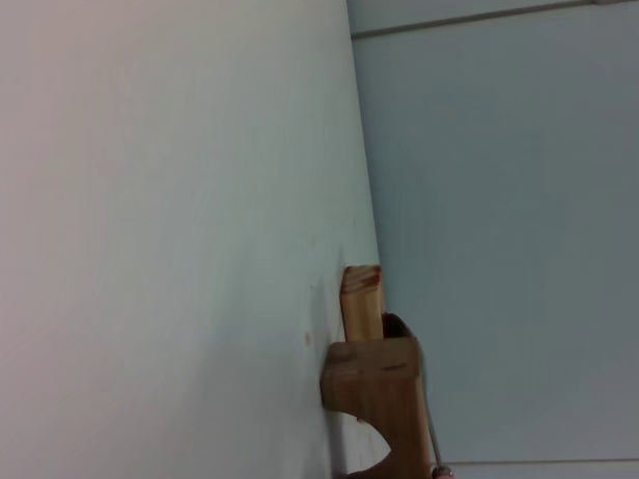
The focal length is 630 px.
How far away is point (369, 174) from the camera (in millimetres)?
469

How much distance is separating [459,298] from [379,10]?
0.751 ft

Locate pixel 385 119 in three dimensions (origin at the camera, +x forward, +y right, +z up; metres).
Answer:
(0.448, 0.047, 0.085)

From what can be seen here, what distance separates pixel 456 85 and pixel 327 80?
184mm

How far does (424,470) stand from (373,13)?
320mm

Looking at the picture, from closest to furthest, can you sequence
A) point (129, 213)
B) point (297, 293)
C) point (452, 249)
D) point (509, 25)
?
point (129, 213) < point (297, 293) < point (509, 25) < point (452, 249)

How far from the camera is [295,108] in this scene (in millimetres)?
189

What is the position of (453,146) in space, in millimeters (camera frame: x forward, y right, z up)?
(451, 95, 66)

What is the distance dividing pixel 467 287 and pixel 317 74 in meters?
0.297

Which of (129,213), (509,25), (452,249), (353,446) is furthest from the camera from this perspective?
(452,249)

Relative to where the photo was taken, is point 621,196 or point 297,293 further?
point 621,196

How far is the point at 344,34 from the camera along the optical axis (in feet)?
1.249

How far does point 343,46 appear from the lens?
0.366m

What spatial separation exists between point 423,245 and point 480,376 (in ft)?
0.446

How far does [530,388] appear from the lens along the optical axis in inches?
21.19

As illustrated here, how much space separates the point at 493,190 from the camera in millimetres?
462

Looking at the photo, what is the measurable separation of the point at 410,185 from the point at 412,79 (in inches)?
3.05

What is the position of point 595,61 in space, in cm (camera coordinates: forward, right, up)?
(41.4, 17.9, 11.5)

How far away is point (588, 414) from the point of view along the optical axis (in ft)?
1.778

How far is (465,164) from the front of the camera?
45.6 centimetres

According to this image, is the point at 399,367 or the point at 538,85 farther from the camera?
the point at 538,85

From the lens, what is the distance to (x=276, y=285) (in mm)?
142

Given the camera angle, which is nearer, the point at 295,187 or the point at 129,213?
the point at 129,213
